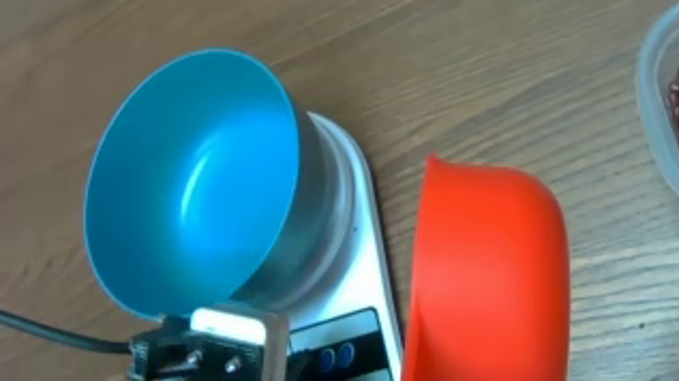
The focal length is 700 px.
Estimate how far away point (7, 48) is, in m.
0.715
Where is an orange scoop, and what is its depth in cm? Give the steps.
Position in the image: (485, 371)
Edges: (411, 307), (568, 325)
Size in pixels = sqrt((568 - 411)^2 + (325 - 307)^2) = 158 px
Real size ≈ 2.7 cm
Depth = focal length * real size / size in pixels = 700 * 2.7 / 158 = 12.0 cm
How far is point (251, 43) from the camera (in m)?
0.566
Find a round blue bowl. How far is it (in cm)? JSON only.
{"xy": [208, 185], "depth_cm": 48.7}
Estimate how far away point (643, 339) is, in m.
0.381
